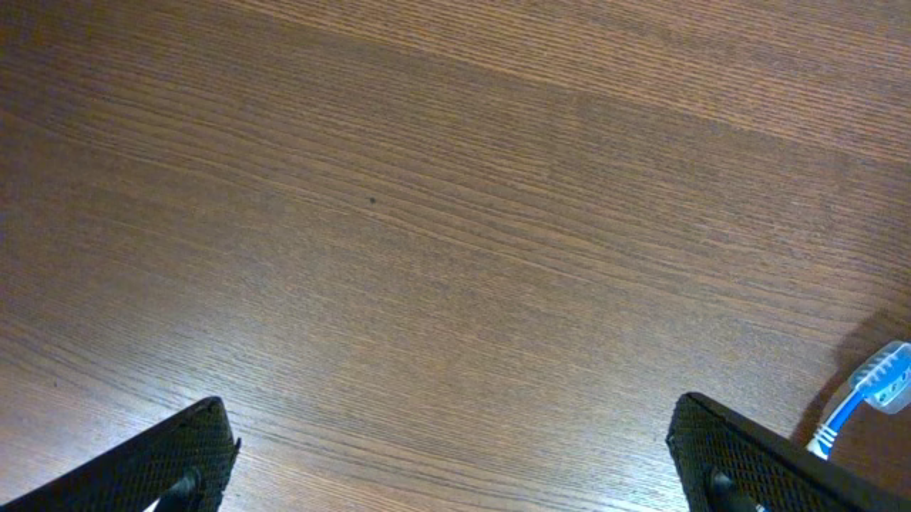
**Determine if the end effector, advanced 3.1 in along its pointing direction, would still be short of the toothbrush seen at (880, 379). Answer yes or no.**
Yes.

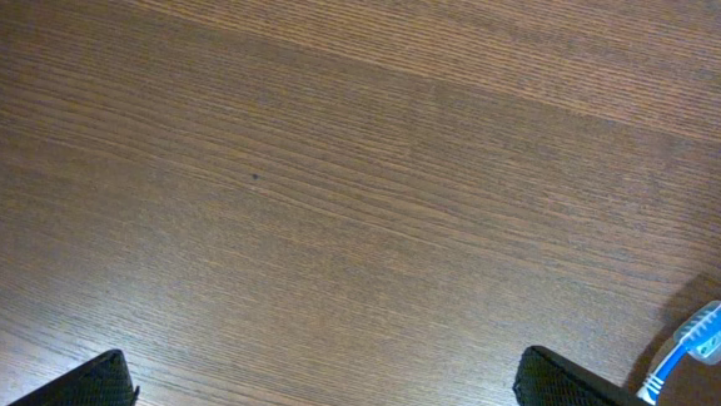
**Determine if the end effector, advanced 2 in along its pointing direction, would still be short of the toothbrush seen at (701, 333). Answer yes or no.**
Yes.

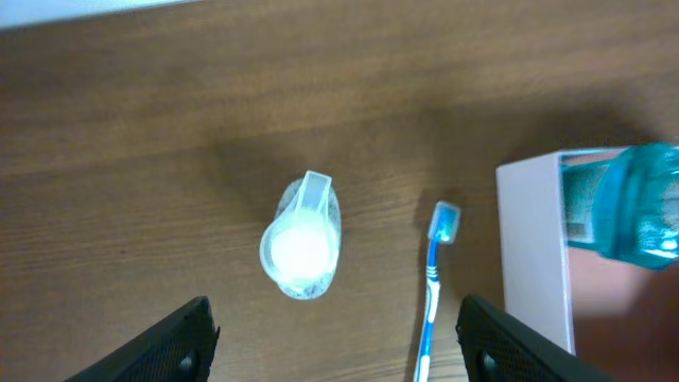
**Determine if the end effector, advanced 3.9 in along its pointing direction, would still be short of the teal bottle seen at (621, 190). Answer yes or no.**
Yes.

